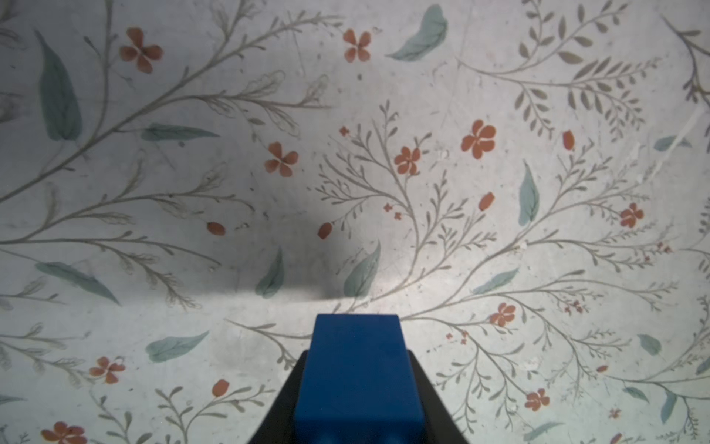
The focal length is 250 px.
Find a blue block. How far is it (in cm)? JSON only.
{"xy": [358, 403], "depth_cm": 6.2}
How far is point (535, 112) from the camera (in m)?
0.119
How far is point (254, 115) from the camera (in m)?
0.105
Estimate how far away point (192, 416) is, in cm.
13.7
